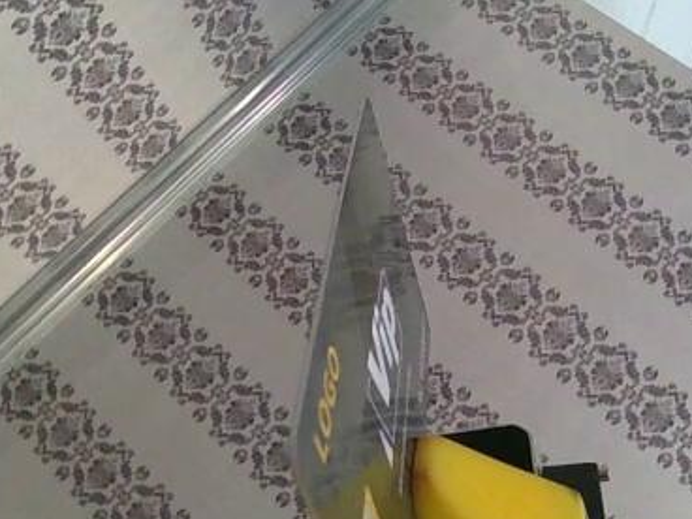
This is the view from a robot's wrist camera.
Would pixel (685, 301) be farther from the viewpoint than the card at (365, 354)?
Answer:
Yes
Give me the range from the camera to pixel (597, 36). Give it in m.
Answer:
~0.827 m
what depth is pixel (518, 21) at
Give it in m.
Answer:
~0.848 m
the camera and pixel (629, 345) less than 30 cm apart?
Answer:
No
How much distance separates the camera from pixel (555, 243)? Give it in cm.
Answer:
~74.5 cm
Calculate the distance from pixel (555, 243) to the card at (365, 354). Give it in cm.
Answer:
~68.5 cm
